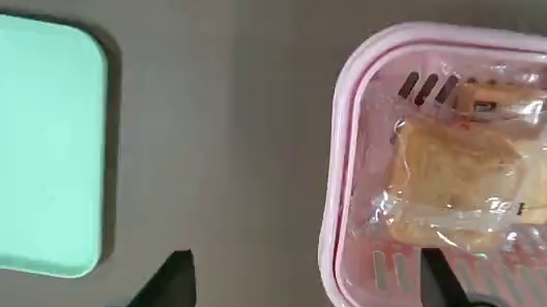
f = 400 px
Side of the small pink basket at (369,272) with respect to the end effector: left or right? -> Right.
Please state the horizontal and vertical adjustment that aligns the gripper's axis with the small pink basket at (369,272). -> Right: 3.8 cm, then down: 9.4 cm.
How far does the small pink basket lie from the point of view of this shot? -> About 32.6 cm.
